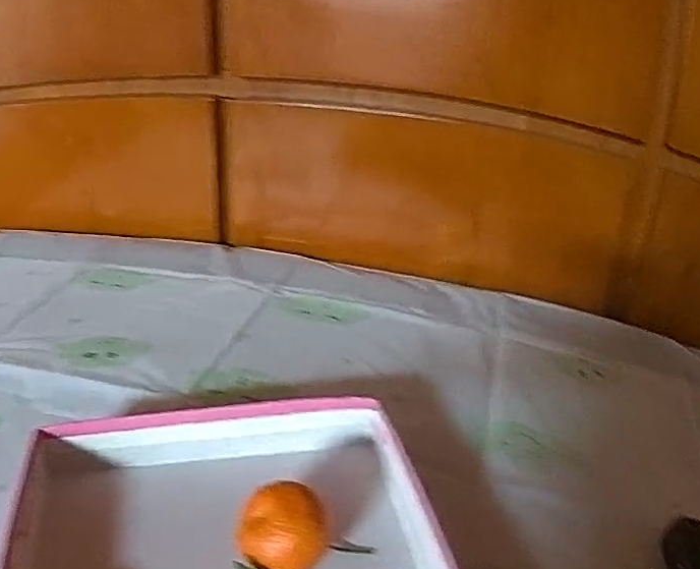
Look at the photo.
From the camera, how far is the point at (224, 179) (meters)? Approx. 0.590m.
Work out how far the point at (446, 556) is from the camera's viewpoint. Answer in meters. Approx. 0.239m.
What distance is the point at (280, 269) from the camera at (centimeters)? Approx. 54.4cm.
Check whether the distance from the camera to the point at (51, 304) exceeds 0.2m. Yes.
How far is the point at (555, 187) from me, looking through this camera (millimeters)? Approx. 523mm.
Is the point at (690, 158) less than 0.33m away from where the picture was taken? No.
